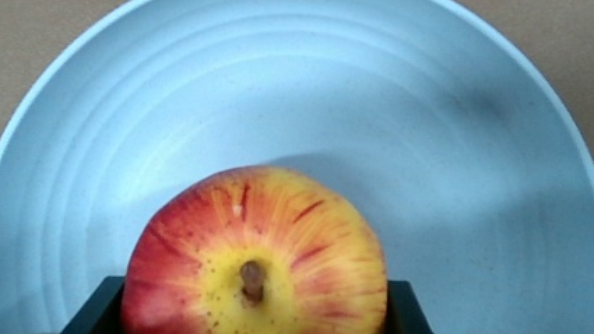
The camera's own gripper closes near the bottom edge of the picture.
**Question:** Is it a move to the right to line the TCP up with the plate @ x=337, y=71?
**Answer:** Yes.

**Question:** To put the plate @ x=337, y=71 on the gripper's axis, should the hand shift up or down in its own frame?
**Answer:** Up.

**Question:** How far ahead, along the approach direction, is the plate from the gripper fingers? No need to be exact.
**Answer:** 24 mm.

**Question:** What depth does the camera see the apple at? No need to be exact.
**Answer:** 127 mm.

